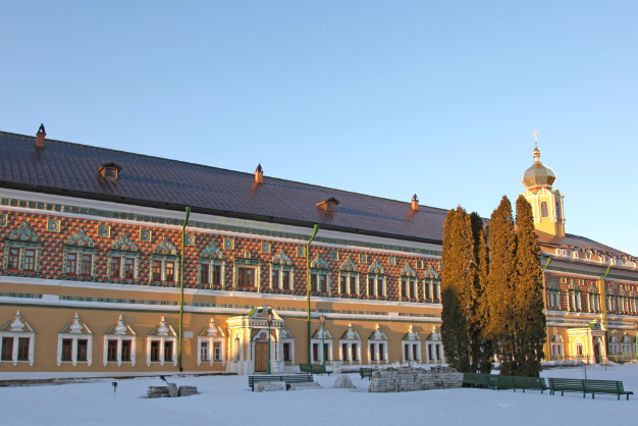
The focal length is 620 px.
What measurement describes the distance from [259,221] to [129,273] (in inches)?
295

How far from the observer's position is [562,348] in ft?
158

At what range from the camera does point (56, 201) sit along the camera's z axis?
27164mm

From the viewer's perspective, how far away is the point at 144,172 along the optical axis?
32.7 m

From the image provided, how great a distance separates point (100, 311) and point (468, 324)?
16.2 meters

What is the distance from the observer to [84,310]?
27136 mm

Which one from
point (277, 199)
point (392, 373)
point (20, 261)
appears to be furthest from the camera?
point (277, 199)

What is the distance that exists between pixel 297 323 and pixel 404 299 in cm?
790

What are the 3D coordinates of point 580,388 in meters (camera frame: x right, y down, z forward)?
(8.67, 5.83, 20.44)

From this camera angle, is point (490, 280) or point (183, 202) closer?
point (490, 280)

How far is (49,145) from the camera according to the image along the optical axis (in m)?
31.5

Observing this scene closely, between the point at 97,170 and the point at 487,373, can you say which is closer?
the point at 487,373

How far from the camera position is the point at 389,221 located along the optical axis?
40.4 metres

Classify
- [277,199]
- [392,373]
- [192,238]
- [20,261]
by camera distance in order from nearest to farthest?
[392,373]
[20,261]
[192,238]
[277,199]

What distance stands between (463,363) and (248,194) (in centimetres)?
1607

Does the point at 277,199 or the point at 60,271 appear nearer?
the point at 60,271

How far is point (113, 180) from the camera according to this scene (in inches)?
1185

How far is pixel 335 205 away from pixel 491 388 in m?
17.9

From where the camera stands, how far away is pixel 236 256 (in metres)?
32.0

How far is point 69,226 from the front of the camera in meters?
27.5

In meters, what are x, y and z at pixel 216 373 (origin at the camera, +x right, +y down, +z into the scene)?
(-5.02, 7.87, 29.89)

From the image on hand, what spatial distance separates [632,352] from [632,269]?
7363 mm

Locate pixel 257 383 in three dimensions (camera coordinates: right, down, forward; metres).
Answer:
(-2.19, 6.05, 21.64)
